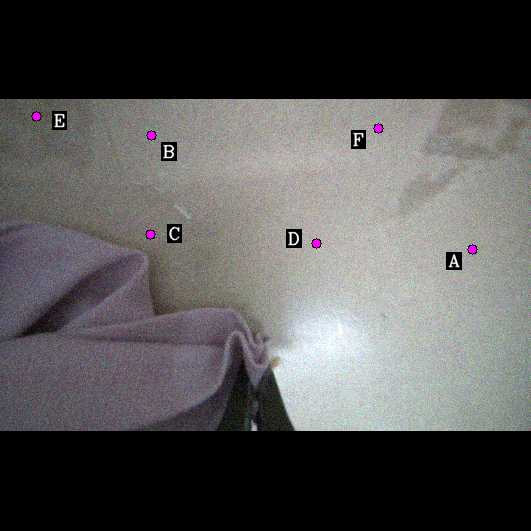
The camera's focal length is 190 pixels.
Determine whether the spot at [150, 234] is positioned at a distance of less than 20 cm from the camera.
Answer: yes
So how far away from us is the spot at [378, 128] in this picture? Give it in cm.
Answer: 9.0 cm
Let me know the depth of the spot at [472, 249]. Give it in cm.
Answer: 10.2 cm
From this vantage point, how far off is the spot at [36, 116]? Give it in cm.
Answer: 8.3 cm
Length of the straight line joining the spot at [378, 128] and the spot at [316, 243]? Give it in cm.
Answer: 5.9 cm
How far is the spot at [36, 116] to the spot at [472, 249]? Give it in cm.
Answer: 22.4 cm
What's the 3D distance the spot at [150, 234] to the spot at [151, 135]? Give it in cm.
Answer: 4.2 cm
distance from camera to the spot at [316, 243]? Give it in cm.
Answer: 9.7 cm
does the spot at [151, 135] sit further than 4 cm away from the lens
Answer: yes
